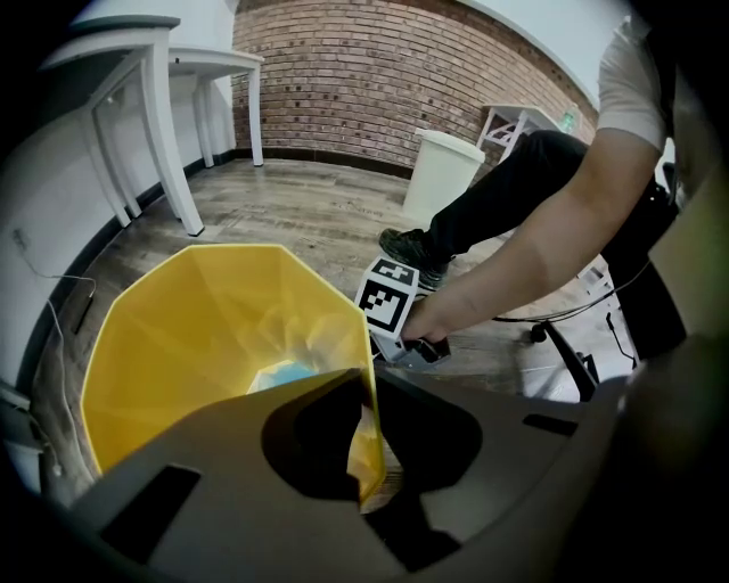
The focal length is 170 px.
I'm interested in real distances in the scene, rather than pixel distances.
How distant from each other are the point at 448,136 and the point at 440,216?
0.426 meters

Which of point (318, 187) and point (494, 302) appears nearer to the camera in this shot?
point (494, 302)

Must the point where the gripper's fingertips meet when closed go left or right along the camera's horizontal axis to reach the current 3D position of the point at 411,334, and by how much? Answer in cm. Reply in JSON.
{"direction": "right", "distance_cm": 5.4}

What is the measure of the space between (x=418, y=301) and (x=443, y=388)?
163 mm

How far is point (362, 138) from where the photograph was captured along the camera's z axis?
3.376ft

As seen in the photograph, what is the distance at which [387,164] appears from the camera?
1163mm

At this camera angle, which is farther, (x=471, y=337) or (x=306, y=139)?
(x=306, y=139)

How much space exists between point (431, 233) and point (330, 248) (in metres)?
0.329

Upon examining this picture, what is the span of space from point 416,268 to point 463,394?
1.688ft

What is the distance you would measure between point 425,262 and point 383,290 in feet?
1.216

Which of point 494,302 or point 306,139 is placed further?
point 306,139

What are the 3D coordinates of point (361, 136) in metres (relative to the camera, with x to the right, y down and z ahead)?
(-0.022, -1.105, 1.016)

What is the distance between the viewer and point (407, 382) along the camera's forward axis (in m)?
0.081

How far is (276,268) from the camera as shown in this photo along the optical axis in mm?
139

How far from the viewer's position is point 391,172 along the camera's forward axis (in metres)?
1.209

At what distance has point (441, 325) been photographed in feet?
0.684

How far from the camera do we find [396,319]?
195 mm

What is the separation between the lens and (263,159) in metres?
1.096

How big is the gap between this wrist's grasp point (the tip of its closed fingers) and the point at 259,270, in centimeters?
12.5

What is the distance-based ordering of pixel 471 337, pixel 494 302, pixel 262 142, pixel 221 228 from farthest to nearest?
pixel 262 142 > pixel 221 228 > pixel 471 337 > pixel 494 302

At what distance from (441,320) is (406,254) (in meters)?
0.384

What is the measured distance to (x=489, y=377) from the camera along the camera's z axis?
378 mm

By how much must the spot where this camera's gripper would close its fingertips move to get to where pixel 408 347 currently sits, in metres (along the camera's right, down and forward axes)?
(0.052, 0.030, 0.112)

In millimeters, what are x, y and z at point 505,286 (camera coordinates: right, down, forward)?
(156, 0, 160)

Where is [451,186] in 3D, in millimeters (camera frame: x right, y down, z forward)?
(399, -463, 673)

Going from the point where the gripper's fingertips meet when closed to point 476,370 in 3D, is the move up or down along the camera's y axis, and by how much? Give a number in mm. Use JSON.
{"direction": "down", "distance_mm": 173}

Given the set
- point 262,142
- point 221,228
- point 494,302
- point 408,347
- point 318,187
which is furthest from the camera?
point 262,142
